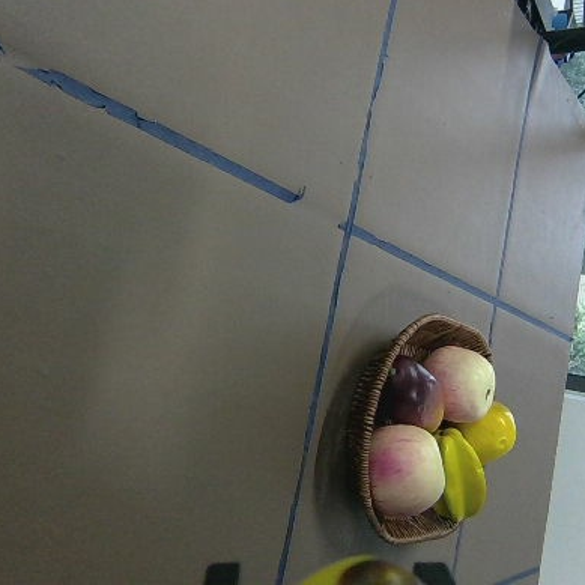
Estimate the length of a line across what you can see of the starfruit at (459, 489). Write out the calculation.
Actual size ≈ 9.2 cm
Endpoints: (459, 521), (461, 432)
Size in pixels = √((461 − 459)² + (521 − 432)²) = 89 px
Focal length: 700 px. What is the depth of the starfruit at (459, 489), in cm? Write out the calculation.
Depth = focal length × actual size / size in pixels = 700 × 9.2 / 89 = 72.4 cm
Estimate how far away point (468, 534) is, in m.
0.929
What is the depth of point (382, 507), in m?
0.636
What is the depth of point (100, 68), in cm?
42.3
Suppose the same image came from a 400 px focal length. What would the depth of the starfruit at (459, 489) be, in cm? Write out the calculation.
Depth = focal length × actual size / size in pixels = 400 × 9.2 / 89 = 41.3 cm
